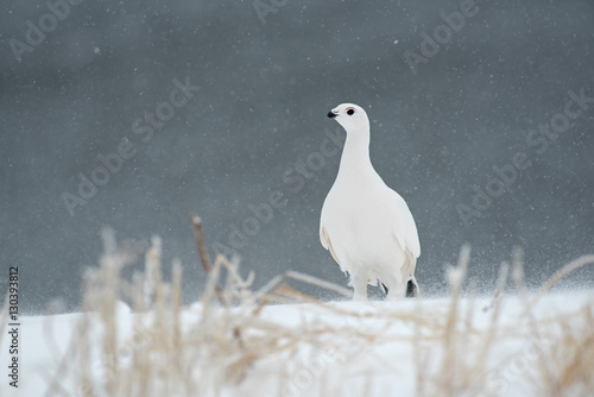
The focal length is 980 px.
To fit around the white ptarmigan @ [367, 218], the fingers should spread 15.2 cm.
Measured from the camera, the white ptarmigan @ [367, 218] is 161.0 cm away.
